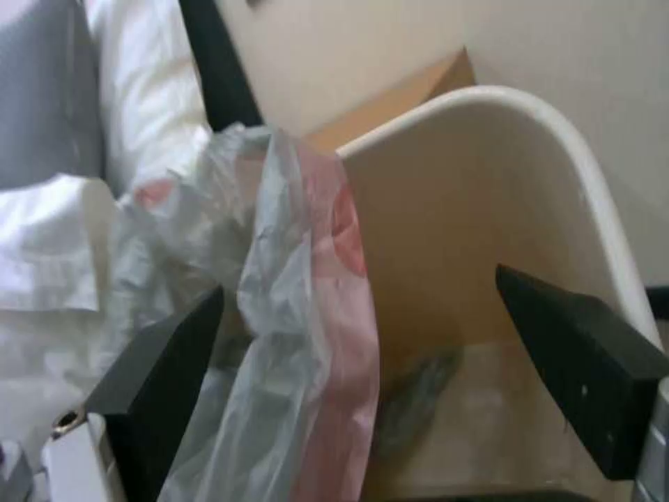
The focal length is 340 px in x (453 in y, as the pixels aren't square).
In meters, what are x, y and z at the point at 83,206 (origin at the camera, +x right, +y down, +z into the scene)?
(-0.268, -0.037, 0.358)

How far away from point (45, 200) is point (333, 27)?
510 mm

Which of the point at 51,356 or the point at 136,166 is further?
the point at 136,166

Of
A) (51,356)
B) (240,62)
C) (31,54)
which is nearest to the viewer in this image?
(51,356)

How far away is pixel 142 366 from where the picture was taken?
8.4cm

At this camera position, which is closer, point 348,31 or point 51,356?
point 51,356

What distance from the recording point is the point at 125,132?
0.686m

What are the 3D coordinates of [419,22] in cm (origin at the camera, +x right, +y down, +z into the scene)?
(14.3, -29.2, 57.5)

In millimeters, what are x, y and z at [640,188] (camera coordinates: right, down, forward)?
(466, -73, 516)

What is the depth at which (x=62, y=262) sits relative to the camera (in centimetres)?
37.1

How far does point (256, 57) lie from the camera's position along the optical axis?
2.542ft

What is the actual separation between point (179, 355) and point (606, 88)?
61.7 cm

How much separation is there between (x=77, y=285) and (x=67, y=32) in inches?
18.29

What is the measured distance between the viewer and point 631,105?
0.480 metres

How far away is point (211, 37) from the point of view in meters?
0.768

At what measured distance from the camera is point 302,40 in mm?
699

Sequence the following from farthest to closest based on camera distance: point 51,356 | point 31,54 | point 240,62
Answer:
point 240,62 > point 31,54 > point 51,356

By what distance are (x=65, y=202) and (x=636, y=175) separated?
2.479 feet

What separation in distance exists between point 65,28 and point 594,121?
915mm

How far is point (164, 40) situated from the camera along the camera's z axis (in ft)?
2.271

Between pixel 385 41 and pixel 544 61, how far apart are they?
0.853 ft

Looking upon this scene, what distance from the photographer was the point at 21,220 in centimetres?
35.9

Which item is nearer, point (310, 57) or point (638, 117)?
point (638, 117)
